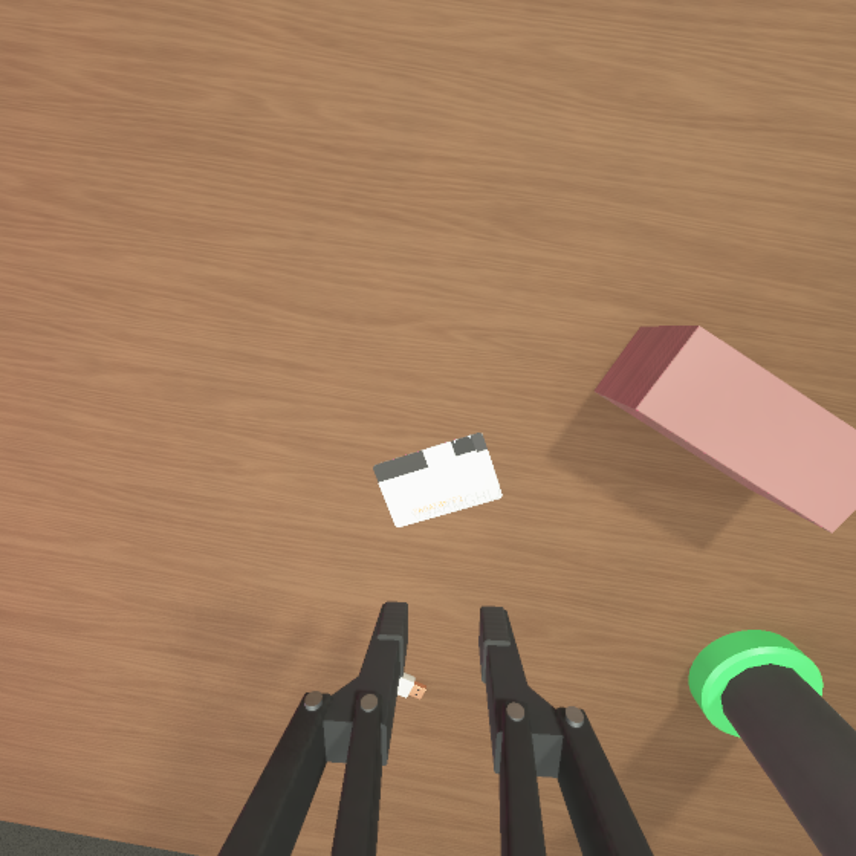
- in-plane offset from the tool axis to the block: 0.155 m to the right, 0.058 m up
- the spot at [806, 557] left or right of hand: right
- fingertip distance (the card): 0.151 m
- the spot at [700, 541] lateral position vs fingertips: 0.193 m to the right
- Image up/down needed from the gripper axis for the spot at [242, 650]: down
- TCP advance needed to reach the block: 0.090 m
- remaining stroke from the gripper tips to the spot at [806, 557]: 0.152 m
